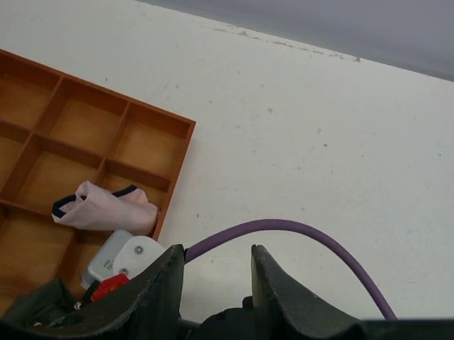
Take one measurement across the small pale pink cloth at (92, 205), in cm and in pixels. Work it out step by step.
Physical size ≈ 10.8 cm
Opposite edges: (55, 201), (157, 212)
Size in the image = √((157 − 55)² + (212 − 201)²) = 103 px
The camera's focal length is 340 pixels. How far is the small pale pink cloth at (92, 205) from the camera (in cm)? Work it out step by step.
Depth = focal length × physical size ÷ size in the image = 340 × 10.8 ÷ 103 = 35.7 cm
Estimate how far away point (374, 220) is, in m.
0.54
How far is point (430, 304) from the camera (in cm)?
52.3
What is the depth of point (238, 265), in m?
0.45
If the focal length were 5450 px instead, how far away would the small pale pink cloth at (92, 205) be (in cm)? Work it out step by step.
Depth = focal length × physical size ÷ size in the image = 5450 × 10.8 ÷ 103 = 571.5 cm
